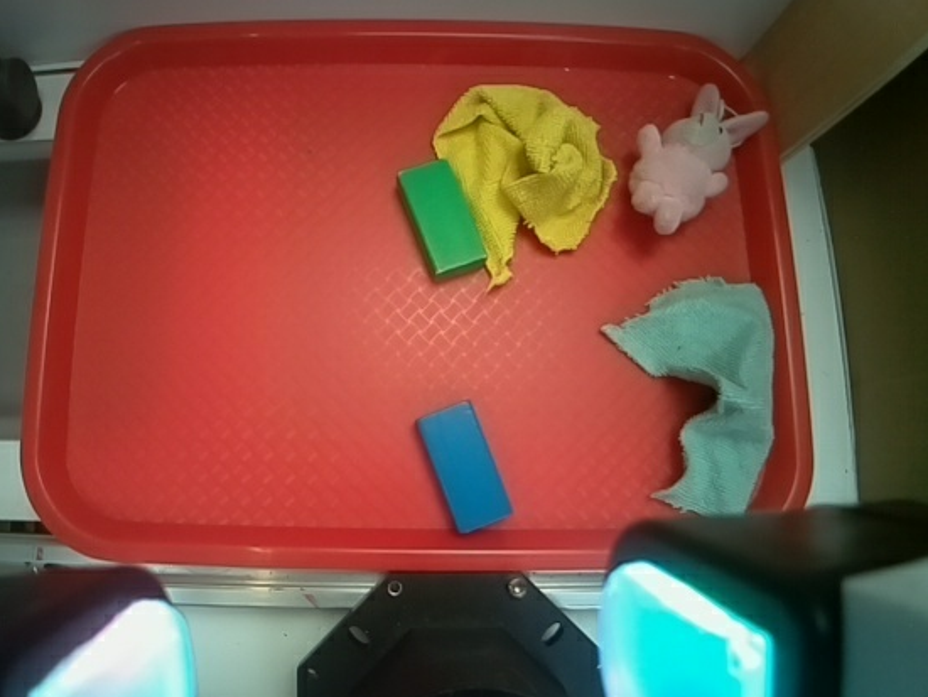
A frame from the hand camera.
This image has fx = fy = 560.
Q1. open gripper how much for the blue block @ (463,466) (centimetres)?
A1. 3.0

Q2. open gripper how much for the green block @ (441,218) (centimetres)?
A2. 3.0

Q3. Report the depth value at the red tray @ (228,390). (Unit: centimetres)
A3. 28.4

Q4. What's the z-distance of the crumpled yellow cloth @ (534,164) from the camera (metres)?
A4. 0.279

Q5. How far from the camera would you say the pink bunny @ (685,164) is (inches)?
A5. 11.2

